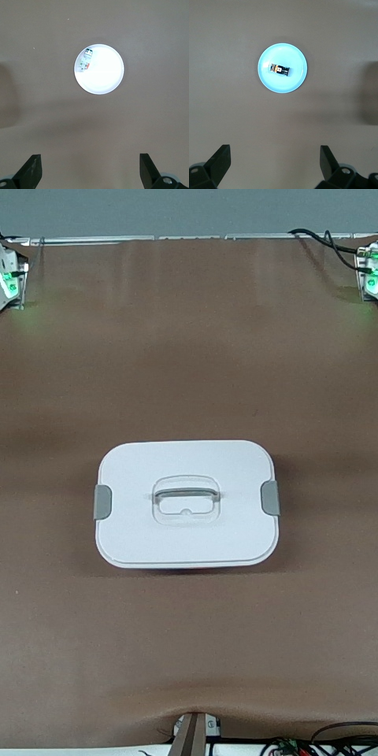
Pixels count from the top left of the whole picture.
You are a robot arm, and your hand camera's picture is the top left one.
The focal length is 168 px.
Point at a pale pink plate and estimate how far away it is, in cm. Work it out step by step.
Location: (107, 81)
Edges: (74, 69), (124, 69)
Size in the image = 124 − 74 = 50 px
Actual size ≈ 18.5 cm
Distance = focal length × actual size / size in the image = 168 × 18.5 / 50 = 62.2 cm
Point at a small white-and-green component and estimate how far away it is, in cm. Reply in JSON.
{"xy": [85, 60], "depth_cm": 59.9}
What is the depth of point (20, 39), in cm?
61.9
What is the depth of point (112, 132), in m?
0.67
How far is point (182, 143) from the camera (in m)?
0.68
